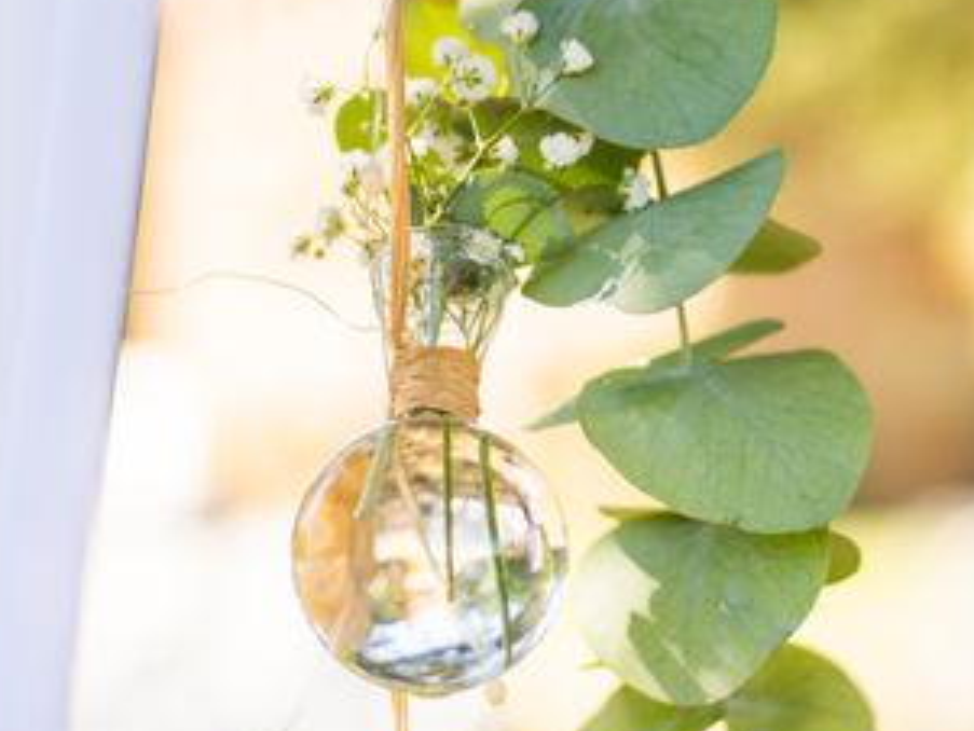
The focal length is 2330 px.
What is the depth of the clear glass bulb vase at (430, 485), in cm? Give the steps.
Edges: (506, 252), (338, 662)
Physical size ~ 13.9 cm
Size in pixels = sqrt((506 - 338)**2 + (662 - 252)**2) = 443 px
Depth = focal length * physical size / size in pixels = 2330 * 13.9 / 443 = 73.1 cm
